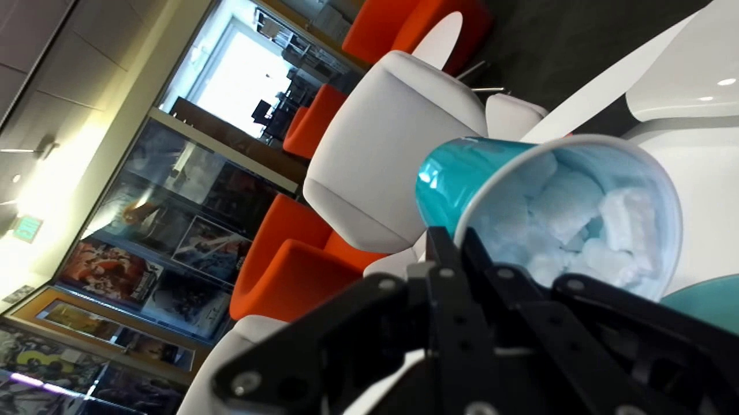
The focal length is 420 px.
sensor-to-spot at (x=42, y=276) distance (feet): 13.1
deeper of the spot at (x=242, y=38) and the spot at (x=241, y=297): spot at (x=242, y=38)
3D distance between the spot at (x=264, y=192) and the spot at (x=388, y=282) (feet): 15.3
farther from viewpoint the spot at (x=380, y=165) vs the spot at (x=388, y=282): spot at (x=380, y=165)
measured depth of the spot at (x=266, y=87) (feet): 15.4
the spot at (x=264, y=192) camera range (feet): 15.2
the spot at (x=266, y=87) ↔ the spot at (x=241, y=297) distance (feet): 11.7
